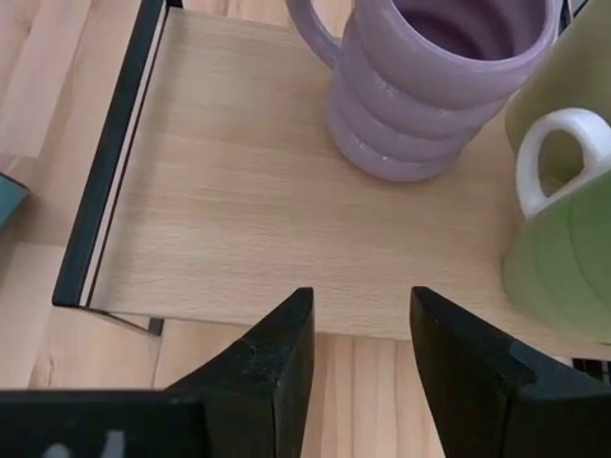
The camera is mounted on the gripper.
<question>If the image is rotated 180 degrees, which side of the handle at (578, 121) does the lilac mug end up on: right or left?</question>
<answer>Right.</answer>
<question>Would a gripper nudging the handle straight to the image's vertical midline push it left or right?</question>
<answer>Left.</answer>
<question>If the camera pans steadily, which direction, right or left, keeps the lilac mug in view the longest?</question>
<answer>Right.</answer>
